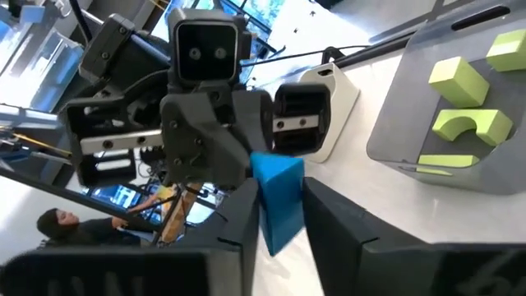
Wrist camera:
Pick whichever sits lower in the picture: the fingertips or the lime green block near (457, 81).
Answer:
The fingertips.
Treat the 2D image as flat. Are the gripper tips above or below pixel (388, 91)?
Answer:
Below.
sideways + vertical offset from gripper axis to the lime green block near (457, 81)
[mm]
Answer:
Right 203 millimetres, up 22 millimetres.
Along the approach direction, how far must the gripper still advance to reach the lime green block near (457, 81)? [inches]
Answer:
Approximately 7.9 inches.
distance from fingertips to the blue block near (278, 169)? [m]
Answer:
Approximately 0.013 metres.
